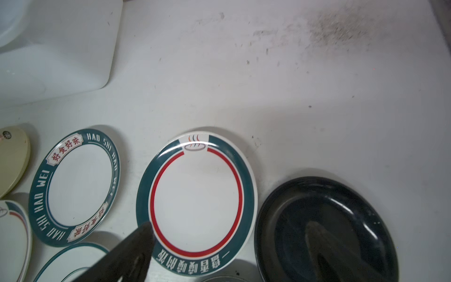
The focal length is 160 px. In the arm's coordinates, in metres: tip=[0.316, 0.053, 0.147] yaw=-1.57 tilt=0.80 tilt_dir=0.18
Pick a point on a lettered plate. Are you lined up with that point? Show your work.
Lettered plate: pixel (196, 199)
Where the gripper would land, going straight down: (244, 211)
Error right in the image ≈ -0.073 m
Error up in the image ≈ 0.014 m
Image right, in the arm's axes = (cos(yaw), sin(yaw)) = (cos(-1.57), sin(-1.57)) = (0.001, -1.000)
Image up, in the arm's axes = (-sin(yaw), cos(yaw)) = (1.000, 0.001)
Move = error right × image right + error up × image up = -0.073 × (0.001, -1.000) + 0.014 × (1.000, 0.001) = (0.014, 0.073) m
New position = tip + move = (0.316, 0.053) + (0.014, 0.073) = (0.330, 0.126) m
Length of the move = √(0.014² + 0.073²) = 0.074 m
Lined up (within 0.02 m)? 0.074 ≥ 0.02, so no
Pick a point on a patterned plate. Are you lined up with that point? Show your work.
Patterned plate: pixel (79, 256)
Where the gripper would land, going straight down: (244, 211)
Error right in the image ≈ -0.249 m
Error up in the image ≈ -0.065 m
Image right, in the arm's axes = (cos(yaw), sin(yaw)) = (cos(-1.57), sin(-1.57)) = (0.001, -1.000)
Image up, in the arm's axes = (-sin(yaw), cos(yaw)) = (1.000, 0.001)
Move = error right × image right + error up × image up = -0.249 × (0.001, -1.000) + (-0.065) × (1.000, 0.001) = (-0.065, 0.249) m
New position = tip + move = (0.316, 0.053) + (-0.065, 0.249) = (0.251, 0.302) m
Length of the move = √((-0.065)² + 0.249²) = 0.257 m
Lined up (within 0.02 m)? 0.257 ≥ 0.02, so no
